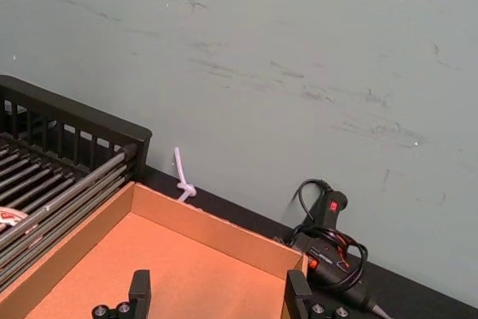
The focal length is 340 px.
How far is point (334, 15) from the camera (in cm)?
33.3
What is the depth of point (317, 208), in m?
0.404
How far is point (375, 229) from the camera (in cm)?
40.5
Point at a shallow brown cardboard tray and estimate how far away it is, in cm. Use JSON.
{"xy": [218, 274], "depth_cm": 33.6}
